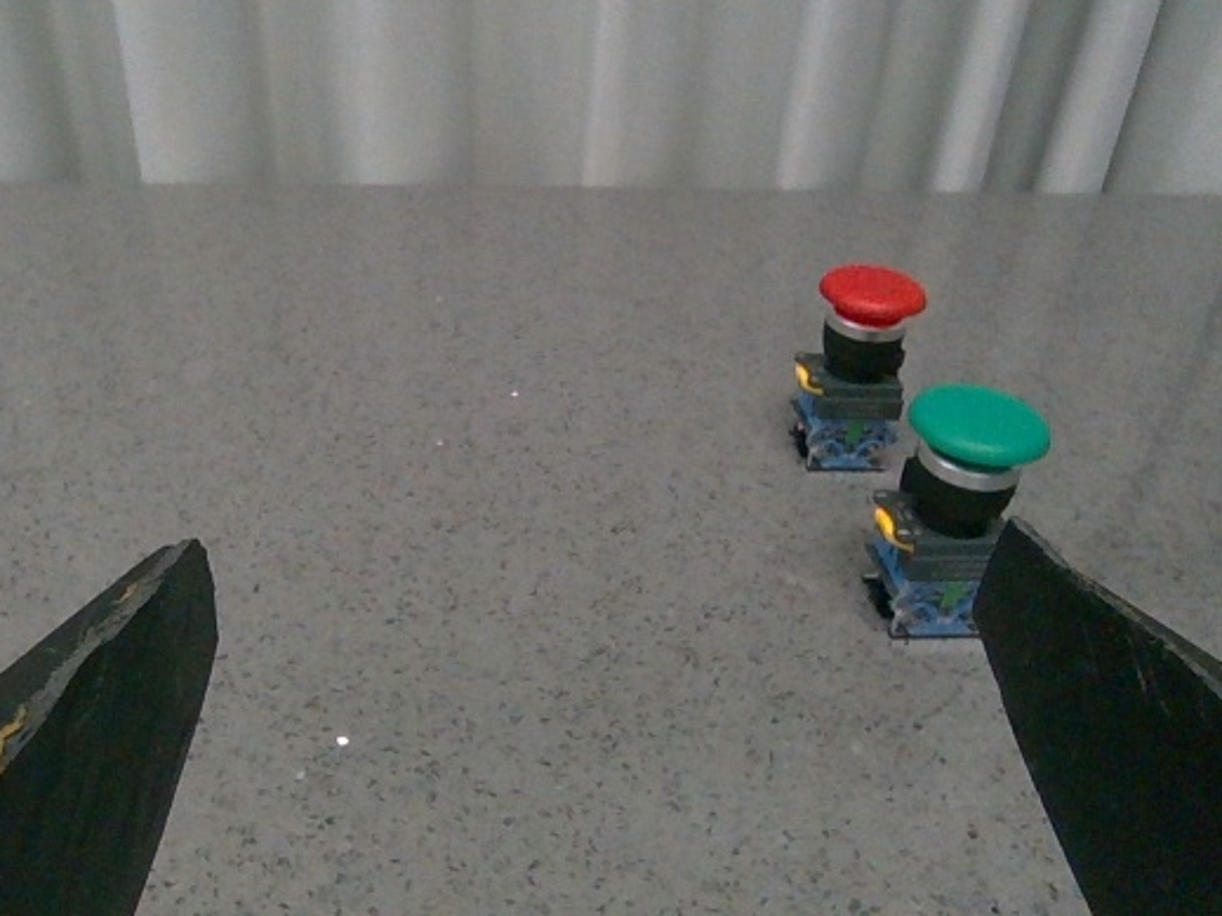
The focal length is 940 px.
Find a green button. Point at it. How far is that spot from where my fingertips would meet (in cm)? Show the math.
Where the fingertips would meet: pixel (578, 563), depth ~ 10.2 cm
Green button: pixel (973, 432), depth ~ 26.8 cm
Ahead = object depth - fingertip depth = 26.8 - 10.2 = 16.6 cm
Right of the fingertips ~ 12.8 cm
Down from the fingertips ~ -0.2 cm
Straight-line distance = sqrt(ahead**2 + right**2 + down**2) = sqrt(16.6**2 + 12.8**2 + (-0.2)**2) = 21.0 cm
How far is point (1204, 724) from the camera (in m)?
0.073
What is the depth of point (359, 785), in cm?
25.0
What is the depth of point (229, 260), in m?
0.561
